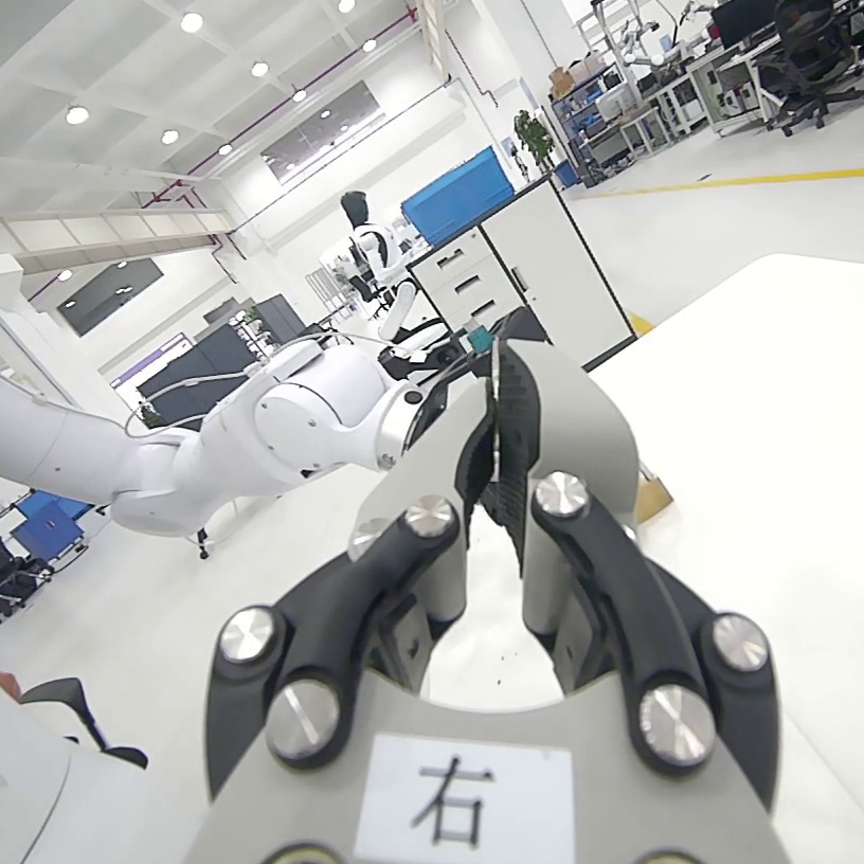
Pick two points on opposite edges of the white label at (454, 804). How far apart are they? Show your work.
Physical size: about 2.2 cm
Opposite edges: (364, 797), (573, 815)
Apparent size = sqrt((573 - 364)^2 + (815 - 797)^2) = 210 px
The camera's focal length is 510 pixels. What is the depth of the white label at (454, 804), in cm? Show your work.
Depth = focal length * physical size / apparent size = 510 * 2.2 / 210 = 5.3 cm
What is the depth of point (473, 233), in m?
1.958
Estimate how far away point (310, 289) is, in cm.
632.3
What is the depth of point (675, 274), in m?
2.964
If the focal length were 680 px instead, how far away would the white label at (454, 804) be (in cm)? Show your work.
Depth = focal length * physical size / apparent size = 680 * 2.2 / 210 = 7.1 cm
